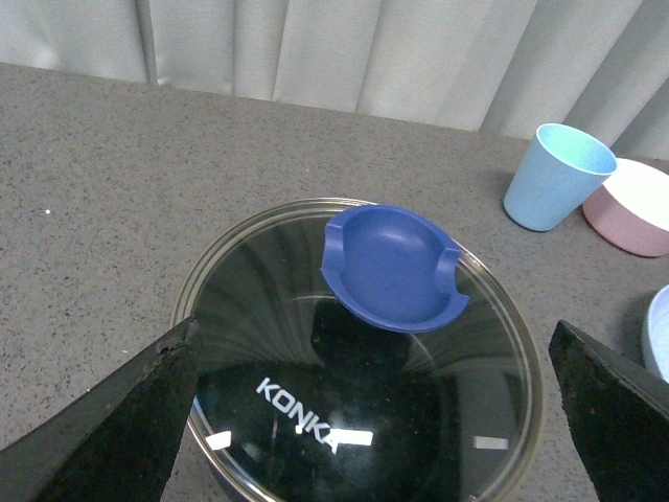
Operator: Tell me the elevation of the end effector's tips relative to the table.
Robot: 6.3 inches
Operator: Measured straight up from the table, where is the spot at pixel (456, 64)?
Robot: 3.1 inches
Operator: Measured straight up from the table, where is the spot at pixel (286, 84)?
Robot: 0.9 inches
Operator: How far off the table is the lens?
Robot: 9.6 inches
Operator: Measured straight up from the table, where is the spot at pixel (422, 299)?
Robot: 5.0 inches
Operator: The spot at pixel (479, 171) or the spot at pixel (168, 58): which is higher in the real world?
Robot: The spot at pixel (168, 58)
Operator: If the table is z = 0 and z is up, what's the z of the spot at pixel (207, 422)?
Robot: 3.4 inches
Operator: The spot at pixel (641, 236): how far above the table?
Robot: 1.0 inches
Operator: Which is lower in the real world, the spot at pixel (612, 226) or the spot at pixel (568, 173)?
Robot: The spot at pixel (612, 226)
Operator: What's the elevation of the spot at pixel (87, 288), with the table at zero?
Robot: 0.0 inches
